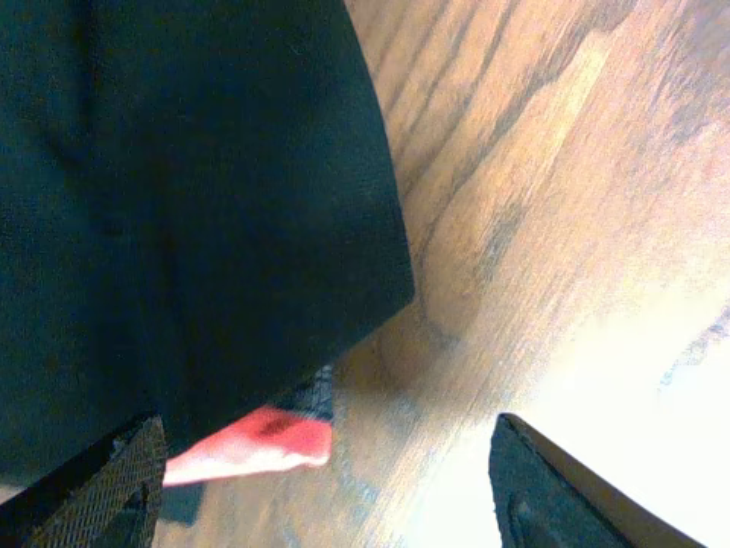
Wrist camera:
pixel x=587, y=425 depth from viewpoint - 5.3 in
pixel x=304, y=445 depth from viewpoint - 5.2 in
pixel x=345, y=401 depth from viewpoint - 5.7 in
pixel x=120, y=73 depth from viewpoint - 4.7 in
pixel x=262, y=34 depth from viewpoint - 4.8 in
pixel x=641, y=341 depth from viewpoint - 5.2 in
